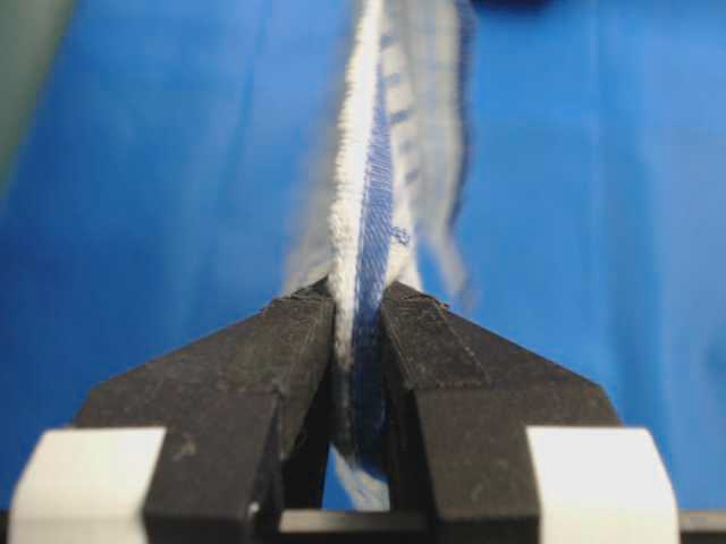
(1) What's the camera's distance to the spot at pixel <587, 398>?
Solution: approx. 90mm
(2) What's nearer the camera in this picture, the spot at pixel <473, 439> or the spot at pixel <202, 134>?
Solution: the spot at pixel <473, 439>
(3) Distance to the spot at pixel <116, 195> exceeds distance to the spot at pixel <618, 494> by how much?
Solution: approx. 266mm
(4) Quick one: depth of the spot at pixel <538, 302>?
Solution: approx. 318mm
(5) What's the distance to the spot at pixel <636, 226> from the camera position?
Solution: approx. 332mm
